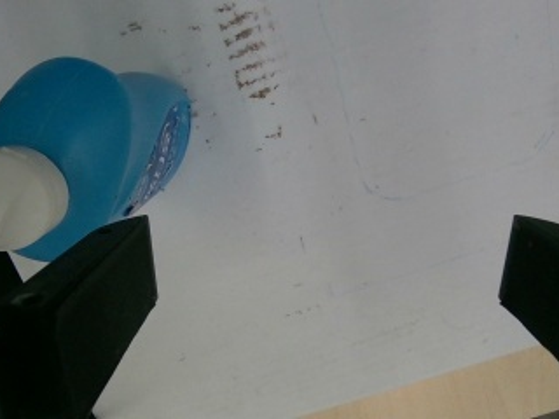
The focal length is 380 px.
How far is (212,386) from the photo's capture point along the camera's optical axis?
1.212ft

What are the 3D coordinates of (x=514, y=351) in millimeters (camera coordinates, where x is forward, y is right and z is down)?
(377, 241, 146)

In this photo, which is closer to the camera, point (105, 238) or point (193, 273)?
point (105, 238)

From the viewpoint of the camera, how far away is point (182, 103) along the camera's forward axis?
26.5 cm

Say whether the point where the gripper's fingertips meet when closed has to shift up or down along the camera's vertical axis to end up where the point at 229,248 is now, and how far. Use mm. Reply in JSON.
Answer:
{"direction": "down", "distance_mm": 28}

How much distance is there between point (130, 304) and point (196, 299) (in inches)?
10.57

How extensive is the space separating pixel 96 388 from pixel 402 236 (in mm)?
303

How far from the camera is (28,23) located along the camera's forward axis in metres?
0.28

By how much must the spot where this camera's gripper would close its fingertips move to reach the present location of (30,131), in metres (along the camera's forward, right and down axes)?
(0.024, -0.101, -0.034)

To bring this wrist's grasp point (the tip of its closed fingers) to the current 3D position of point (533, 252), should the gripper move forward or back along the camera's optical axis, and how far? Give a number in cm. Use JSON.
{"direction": "back", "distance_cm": 2.8}

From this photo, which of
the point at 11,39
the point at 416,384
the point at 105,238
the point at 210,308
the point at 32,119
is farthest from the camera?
the point at 416,384

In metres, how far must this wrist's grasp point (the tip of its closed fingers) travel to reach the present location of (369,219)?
0.23

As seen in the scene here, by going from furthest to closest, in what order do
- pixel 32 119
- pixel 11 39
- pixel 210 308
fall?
pixel 210 308 > pixel 11 39 > pixel 32 119

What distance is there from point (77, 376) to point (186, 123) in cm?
23.7

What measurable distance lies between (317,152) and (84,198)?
0.20 metres

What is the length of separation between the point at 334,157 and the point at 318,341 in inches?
6.91

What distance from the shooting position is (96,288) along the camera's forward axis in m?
0.07

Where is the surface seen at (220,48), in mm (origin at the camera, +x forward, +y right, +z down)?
(289, -44, -123)

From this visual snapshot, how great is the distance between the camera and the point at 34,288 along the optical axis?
65 millimetres

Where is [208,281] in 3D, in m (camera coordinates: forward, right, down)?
(0.340, -0.062, 0.064)

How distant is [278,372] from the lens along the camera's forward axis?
369 millimetres

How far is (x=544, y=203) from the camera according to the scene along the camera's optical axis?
0.34 meters

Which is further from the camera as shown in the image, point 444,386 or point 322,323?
point 444,386

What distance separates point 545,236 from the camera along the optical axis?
0.262ft

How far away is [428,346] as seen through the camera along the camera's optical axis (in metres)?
0.37

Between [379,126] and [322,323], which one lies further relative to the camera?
[322,323]
